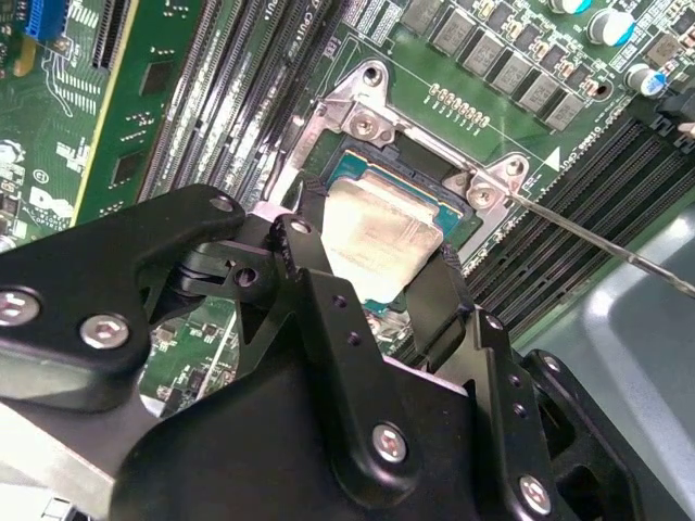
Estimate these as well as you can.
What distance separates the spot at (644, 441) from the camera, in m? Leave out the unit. 0.132
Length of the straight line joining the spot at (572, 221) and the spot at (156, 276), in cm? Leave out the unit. 13.7
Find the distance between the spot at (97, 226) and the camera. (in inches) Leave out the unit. 3.0
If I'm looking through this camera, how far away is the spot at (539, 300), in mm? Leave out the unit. 174
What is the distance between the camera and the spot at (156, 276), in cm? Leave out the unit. 8.4
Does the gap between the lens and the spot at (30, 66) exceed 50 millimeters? yes
